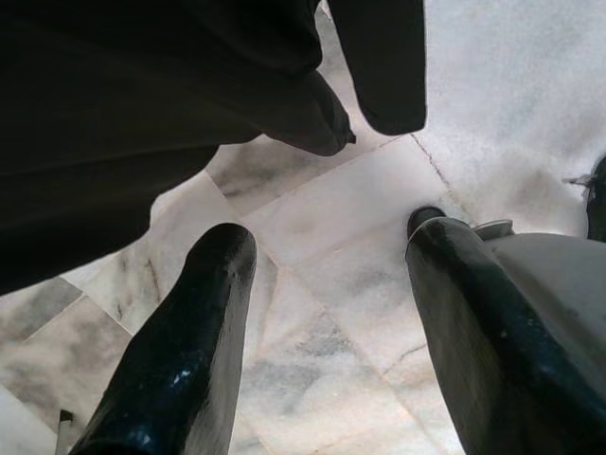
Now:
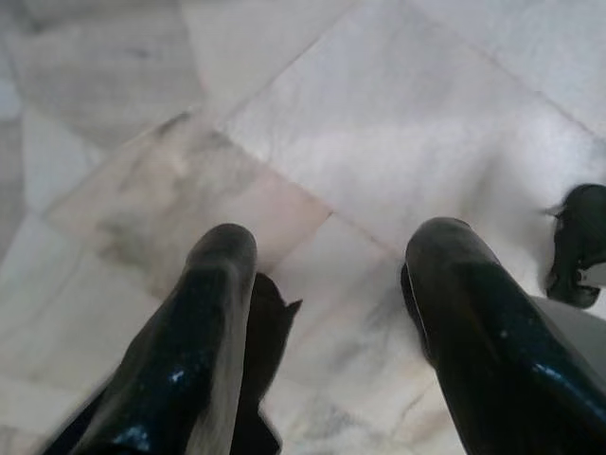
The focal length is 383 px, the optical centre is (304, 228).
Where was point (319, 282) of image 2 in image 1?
[368, 201]
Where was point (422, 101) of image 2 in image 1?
[540, 52]
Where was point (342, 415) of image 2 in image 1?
[342, 338]
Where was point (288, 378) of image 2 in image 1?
[302, 286]
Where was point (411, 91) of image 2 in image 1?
[533, 37]
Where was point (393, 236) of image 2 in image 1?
[458, 179]
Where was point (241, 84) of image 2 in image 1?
out of view
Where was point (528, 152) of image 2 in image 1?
out of view
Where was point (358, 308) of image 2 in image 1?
[397, 239]
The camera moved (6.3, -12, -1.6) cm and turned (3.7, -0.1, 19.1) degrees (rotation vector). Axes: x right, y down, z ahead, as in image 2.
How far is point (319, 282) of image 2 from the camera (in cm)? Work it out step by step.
Same point in image 1: (368, 201)
Lens distortion: small
Corrected for the turn = (368, 201) rotated by (-3.7, 0.1, -19.1) degrees = (360, 206)
Disparity in y = 206 - 282 = -76 px
Pixels from centre = 206 - 228 = -22 px
Depth = (focal length · move down - pixels from centre · move ahead) / disparity = (383 · (-12) - (-22) · (-1.6)) / (-76) = (-4596 - 35.2) / (-76) = -4631.2 / (-76) = 60.9 cm
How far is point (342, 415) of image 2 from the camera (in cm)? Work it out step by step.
Same point in image 1: (342, 338)
Lens distortion: small
Corrected for the turn = (342, 338) rotated by (-3.7, 0.1, -19.1) degrees = (382, 346)
Disparity in y = 346 - 415 = -69 px
Pixels from centre = 346 - 228 = 118 px
Depth = (focal length · move down - pixels from centre · move ahead) / disparity = (383 · (-12) - 118 · (-1.6)) / (-69) = (-4596 - (-188.8)) / (-69) = -4407.2 / (-69) = 63.9 cm
